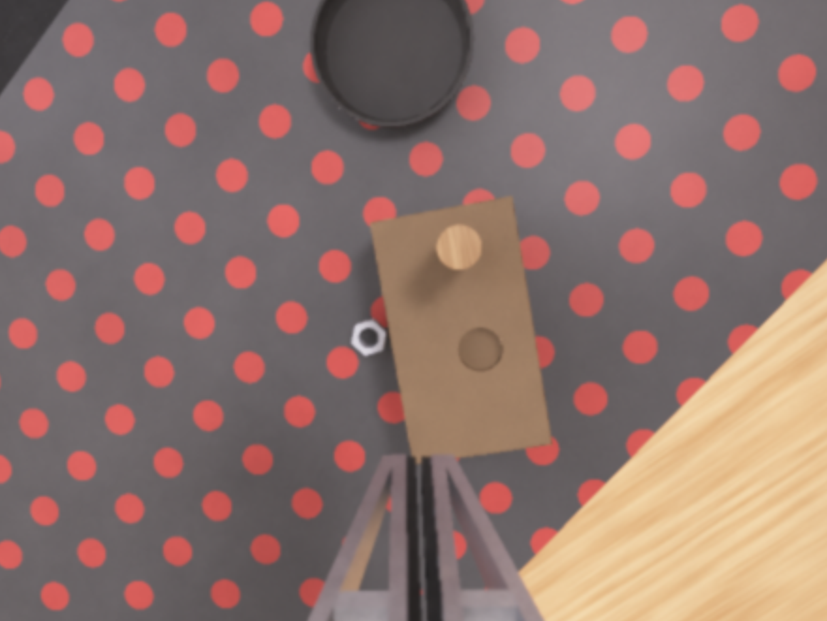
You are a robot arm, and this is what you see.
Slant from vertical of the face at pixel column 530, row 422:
90 deg
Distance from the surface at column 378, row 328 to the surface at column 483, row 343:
2.0 inches
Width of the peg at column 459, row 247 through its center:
0.5 inches
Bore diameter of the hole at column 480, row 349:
0.6 inches
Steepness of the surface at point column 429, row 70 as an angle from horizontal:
0 deg
